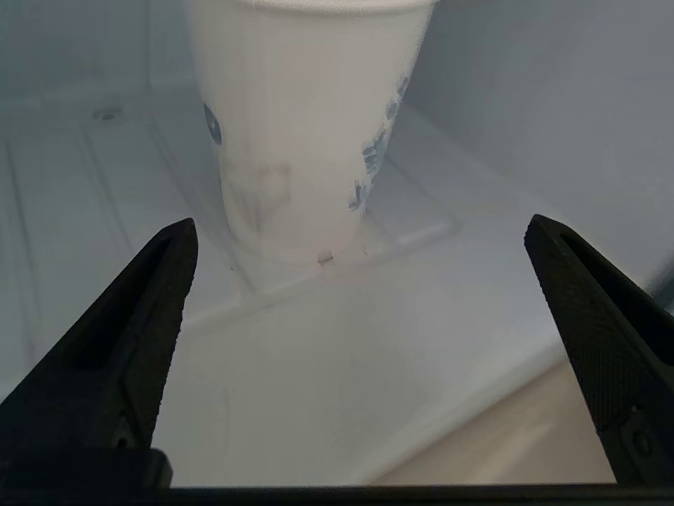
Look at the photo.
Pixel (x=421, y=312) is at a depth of 6.9 in.
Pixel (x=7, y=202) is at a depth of 7.5 in.
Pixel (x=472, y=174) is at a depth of 9.2 in.
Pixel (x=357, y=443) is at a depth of 5.6 in.
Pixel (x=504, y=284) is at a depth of 7.5 in.
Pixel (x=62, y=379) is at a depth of 2.7 in.
